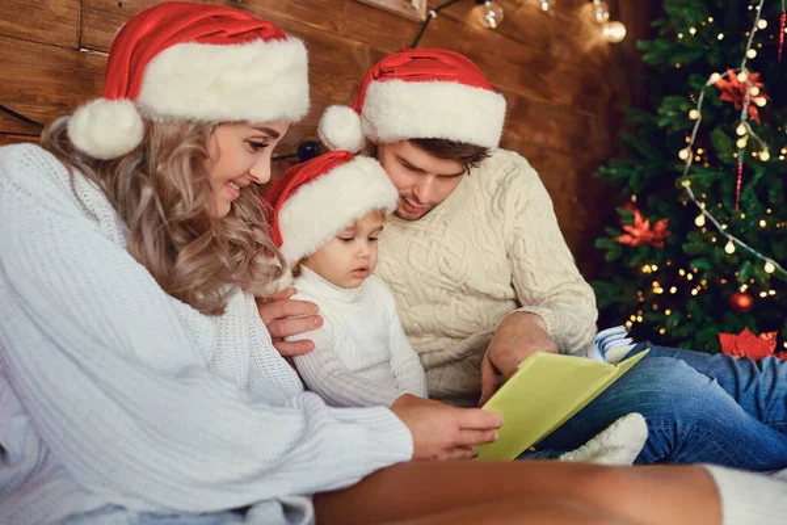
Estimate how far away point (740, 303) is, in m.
2.748
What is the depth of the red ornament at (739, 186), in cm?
274.4
